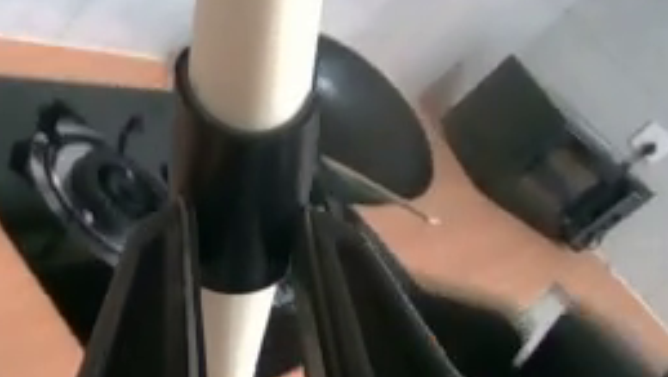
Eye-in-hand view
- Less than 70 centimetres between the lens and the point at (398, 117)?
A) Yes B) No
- B
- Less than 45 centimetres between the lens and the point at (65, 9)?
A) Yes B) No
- B
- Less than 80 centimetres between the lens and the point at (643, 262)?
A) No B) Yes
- A
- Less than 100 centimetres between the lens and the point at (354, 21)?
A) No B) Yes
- A
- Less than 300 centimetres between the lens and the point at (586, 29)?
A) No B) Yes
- B
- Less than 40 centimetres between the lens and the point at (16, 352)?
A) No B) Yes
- A
